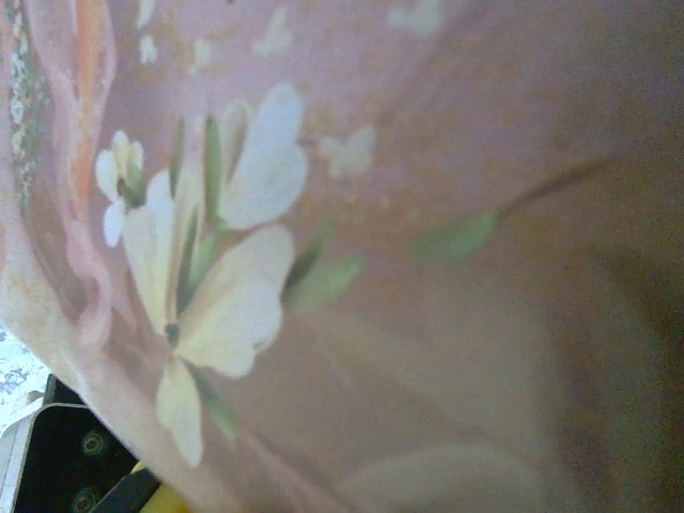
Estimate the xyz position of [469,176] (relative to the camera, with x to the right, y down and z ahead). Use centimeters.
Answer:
(1.8, -1.2, 6.0)

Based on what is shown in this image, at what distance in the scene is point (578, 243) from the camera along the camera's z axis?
5.5 centimetres

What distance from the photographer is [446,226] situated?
61 mm

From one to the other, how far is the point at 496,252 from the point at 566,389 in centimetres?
2.0

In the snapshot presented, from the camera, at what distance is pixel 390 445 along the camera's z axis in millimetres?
61

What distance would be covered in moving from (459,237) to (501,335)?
0.048ft

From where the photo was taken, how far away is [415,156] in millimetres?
64

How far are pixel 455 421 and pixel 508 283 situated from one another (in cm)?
2.1

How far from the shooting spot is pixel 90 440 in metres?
0.141

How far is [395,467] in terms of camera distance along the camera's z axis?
6.1cm

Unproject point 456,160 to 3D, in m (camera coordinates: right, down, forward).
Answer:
(0.017, -0.014, 0.061)

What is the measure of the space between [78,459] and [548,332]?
0.496 feet

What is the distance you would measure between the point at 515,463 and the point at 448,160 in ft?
0.140

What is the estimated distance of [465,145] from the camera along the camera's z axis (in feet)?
0.200

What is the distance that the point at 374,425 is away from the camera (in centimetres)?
6.3

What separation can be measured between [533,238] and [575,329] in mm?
13

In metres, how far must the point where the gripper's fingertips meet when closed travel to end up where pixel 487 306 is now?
0.049

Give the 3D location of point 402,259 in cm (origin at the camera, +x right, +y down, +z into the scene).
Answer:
(0.9, 0.0, 6.4)

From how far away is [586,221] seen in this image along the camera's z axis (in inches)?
2.15

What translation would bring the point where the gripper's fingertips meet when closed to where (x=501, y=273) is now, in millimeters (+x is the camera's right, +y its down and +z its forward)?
(21, -33, -36)
